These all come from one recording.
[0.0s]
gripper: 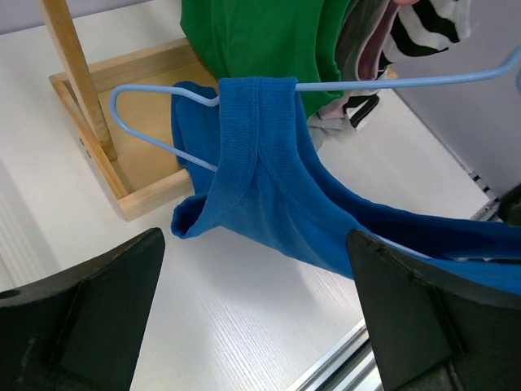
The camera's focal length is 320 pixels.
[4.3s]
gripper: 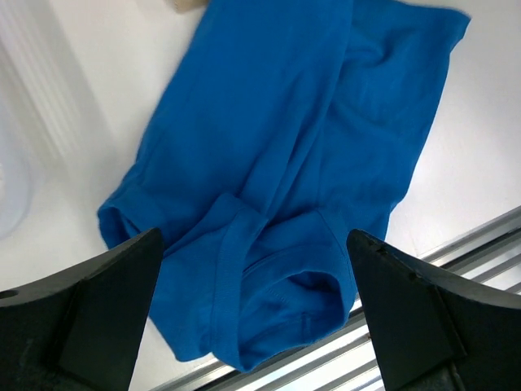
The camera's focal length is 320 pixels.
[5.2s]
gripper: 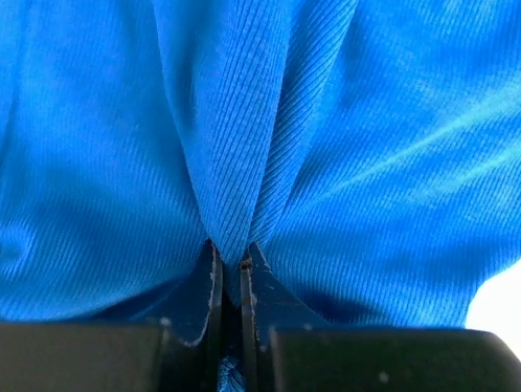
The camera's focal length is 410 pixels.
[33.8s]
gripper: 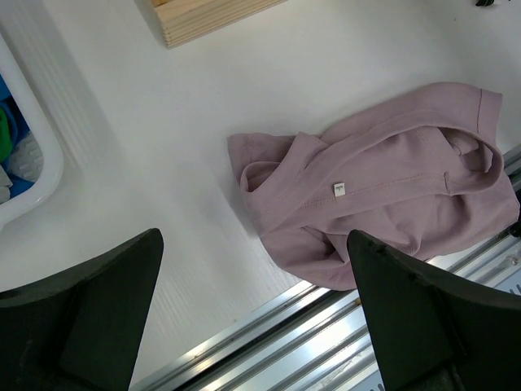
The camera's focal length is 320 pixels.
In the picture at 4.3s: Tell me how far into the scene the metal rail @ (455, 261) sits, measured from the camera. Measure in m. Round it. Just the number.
0.33

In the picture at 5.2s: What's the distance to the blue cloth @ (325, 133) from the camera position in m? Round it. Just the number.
0.13

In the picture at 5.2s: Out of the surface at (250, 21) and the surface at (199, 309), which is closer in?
surface at (199, 309)

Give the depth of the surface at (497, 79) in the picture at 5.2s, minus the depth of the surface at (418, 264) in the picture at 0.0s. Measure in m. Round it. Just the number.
0.03

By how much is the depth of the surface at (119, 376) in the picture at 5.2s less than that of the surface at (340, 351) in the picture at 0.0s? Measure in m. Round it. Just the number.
0.42

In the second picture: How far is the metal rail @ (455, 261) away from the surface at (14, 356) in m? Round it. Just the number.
0.37

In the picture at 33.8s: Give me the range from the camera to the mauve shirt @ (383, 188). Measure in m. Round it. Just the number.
0.34

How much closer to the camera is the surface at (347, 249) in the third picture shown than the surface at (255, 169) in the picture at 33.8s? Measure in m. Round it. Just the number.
0.19

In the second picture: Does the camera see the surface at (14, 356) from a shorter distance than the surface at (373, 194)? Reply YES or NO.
YES

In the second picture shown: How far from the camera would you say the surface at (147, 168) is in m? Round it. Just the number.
0.27

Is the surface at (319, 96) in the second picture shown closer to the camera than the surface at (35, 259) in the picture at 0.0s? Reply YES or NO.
YES

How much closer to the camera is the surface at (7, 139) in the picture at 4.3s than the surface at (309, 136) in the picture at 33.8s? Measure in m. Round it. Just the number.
0.16

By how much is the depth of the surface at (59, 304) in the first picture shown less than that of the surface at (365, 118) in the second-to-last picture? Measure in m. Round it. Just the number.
0.06

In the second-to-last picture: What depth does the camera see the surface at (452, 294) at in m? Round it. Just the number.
0.15

